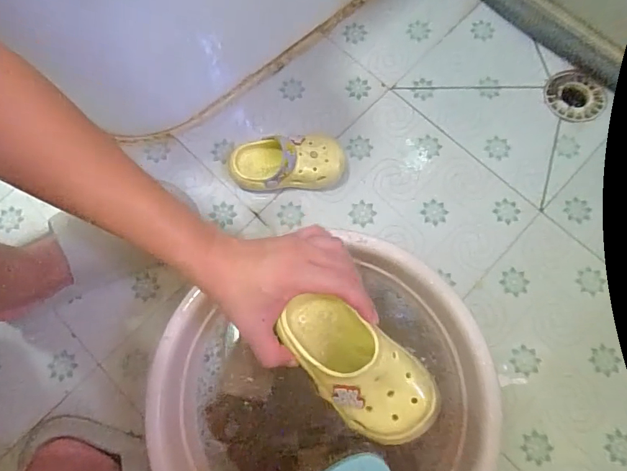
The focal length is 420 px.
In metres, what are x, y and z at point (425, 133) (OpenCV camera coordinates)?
(0.175, -0.160, 0.651)

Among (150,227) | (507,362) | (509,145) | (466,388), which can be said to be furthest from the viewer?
(509,145)

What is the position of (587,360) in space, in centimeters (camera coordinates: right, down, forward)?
(36.9, 16.8, 56.1)

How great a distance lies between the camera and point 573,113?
658 millimetres

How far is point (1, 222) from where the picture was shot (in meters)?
0.630

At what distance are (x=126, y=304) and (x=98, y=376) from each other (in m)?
0.101

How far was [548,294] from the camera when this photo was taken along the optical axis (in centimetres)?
58.4

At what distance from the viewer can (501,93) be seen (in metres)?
0.671

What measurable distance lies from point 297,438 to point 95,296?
34.6 cm

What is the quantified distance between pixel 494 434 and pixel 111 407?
47.2 centimetres

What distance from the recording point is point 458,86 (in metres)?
0.669

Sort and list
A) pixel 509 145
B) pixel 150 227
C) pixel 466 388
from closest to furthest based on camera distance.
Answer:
pixel 150 227
pixel 466 388
pixel 509 145

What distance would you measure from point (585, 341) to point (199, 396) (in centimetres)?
51.0

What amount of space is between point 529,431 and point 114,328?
576 millimetres

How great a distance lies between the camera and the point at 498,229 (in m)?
0.610

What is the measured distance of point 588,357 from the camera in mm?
562

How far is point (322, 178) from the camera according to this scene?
1.980 ft

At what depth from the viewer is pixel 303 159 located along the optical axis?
1.939 ft

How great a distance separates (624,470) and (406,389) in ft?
1.304

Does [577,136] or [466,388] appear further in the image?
[577,136]

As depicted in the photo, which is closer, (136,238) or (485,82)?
(136,238)

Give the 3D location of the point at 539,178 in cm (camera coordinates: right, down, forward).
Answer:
(33.9, -8.6, 62.7)
